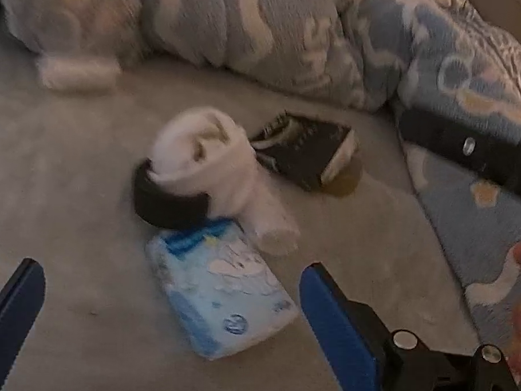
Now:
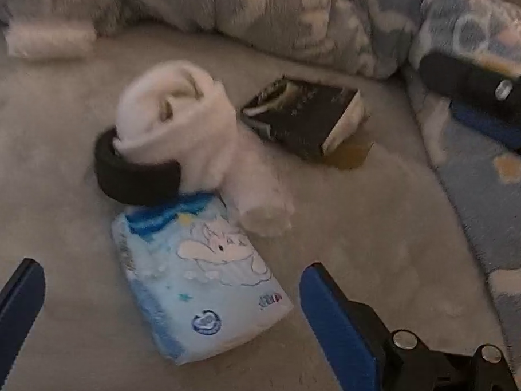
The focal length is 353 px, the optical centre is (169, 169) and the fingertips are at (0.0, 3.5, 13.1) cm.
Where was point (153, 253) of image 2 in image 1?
[187, 269]
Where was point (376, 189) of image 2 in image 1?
[365, 213]
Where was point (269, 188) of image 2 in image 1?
[278, 215]
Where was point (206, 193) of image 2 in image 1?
[226, 219]
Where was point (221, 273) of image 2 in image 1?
[243, 285]
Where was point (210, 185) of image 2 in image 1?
[230, 213]
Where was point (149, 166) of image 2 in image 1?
[185, 197]
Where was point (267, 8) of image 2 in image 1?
[273, 49]
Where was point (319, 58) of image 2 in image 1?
[316, 92]
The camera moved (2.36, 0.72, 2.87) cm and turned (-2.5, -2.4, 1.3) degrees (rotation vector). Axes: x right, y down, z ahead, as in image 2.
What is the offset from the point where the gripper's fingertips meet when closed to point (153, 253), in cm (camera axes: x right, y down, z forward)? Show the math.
Match in image 1: (187, 269)
Lens distortion: small
Corrected for the turn = (187, 269) rotated by (2.5, 2.4, -1.3) degrees = (204, 252)
Parallax in x = 204 - 153 = 51 px
Pixels from centre = 204 - 169 = 35 px
Depth = (focal length * move right - pixels from centre * move ahead) / parallax = (353 * 2.36 - 35 * 2.87) / 51 = (833.08 - 100.45) / 51 = 732.63 / 51 = 14.4 cm
Right of the camera = (x - centre x) * depth / focal length = (153 - 169) * 14.4 / 353 = -0.7 cm
Down from the camera = (y - centre y) * depth / focal length = (253 - 169) * 14.4 / 353 = 3.4 cm
From the fingertips = (right, down, depth) - fingertips = (-0.7, 3.4, 14.4) - (0.0, 3.5, 13.1) = (-0.7, -0.1, 1.3) cm
Would the fingertips close on that exact spot? maybe
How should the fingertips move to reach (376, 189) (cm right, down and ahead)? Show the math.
Match in image 1: (365, 213)
Lens distortion: too large to triangulate
Depth: about 21.9 cm
Right of the camera: about 14.7 cm
Down from the camera: about 1.4 cm
From the fingertips = (right, down, depth) - fingertips = (14.7, 1.4, 21.9) - (0.0, 3.5, 13.1) = (14.7, -2.1, 8.8) cm
Would the fingertips close on that exact spot? no
